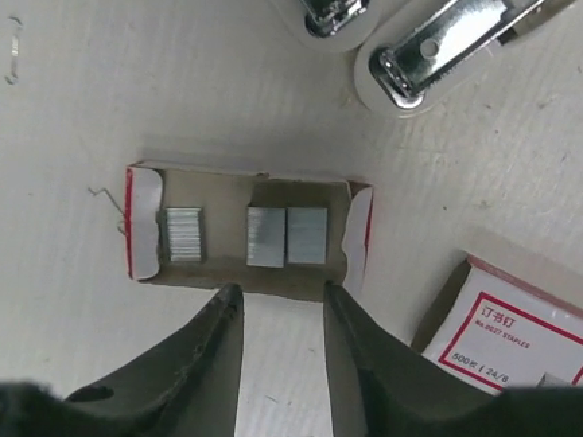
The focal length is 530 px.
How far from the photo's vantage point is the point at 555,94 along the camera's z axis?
0.153 meters

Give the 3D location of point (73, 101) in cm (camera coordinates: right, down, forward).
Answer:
(-6.9, -3.7, 16.7)

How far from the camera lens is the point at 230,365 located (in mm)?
113

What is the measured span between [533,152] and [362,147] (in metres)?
0.051

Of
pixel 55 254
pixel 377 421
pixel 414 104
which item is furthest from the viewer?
pixel 55 254

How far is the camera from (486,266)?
163mm

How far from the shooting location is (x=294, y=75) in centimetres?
15.9

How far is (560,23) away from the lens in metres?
0.148

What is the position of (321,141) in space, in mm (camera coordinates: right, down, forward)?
(9, -24, 163)

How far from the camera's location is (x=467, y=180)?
16.2 cm

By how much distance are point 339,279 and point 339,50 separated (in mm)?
70

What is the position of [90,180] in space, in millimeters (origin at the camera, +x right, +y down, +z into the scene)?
(-66, -12, 173)

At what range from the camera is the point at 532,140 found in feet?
0.516

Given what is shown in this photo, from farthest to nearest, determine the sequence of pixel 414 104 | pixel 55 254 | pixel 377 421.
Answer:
pixel 55 254, pixel 414 104, pixel 377 421

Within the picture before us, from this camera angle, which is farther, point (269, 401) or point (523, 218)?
point (269, 401)

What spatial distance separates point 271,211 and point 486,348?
79 mm

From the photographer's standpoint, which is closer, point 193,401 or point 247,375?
point 193,401

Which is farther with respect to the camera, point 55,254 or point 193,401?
point 55,254

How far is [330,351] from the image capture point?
131 mm

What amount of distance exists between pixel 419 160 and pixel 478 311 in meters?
0.049

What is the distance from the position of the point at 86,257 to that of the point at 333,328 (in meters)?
0.101

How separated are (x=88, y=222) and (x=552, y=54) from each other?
0.505ft

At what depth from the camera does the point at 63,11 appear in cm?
16.0
